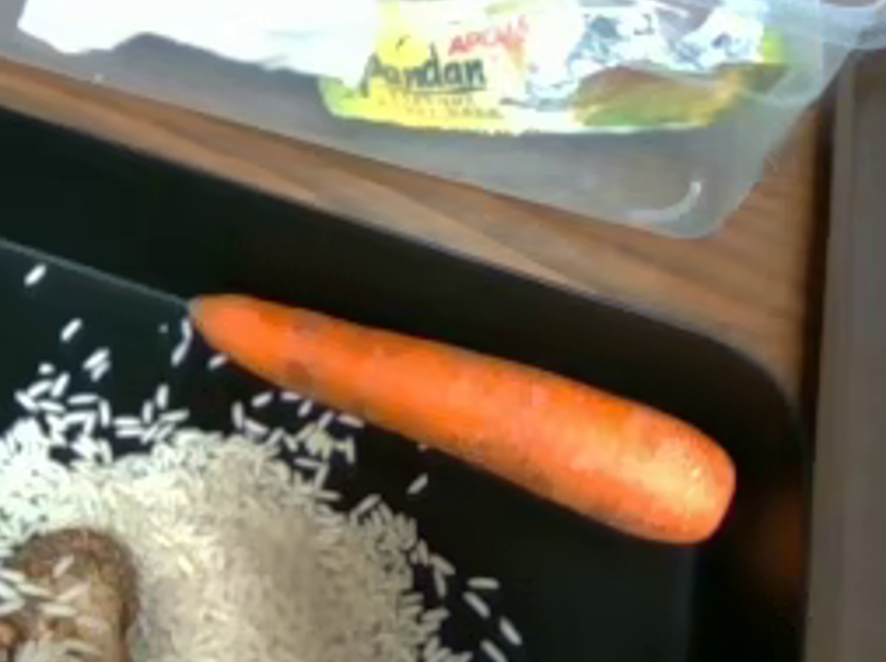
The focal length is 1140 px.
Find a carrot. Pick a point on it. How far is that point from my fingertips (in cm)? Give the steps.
Where the fingertips would meet: at (424, 601), depth: about 9.5 cm
Carrot: at (586, 446), depth: about 26.4 cm
Ahead = object depth - fingertip depth = 26.4 - 9.5 = 16.9 cm
Right of the fingertips: about 3.6 cm
Down from the fingertips: about 2.4 cm
Distance = sqrt(ahead^2 + right^2 + down^2) = sqrt(16.9^2 + 3.6^2 + 2.4^2) = 17.4 cm
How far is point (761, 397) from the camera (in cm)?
26.9
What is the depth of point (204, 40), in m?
0.319
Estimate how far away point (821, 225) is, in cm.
36.9
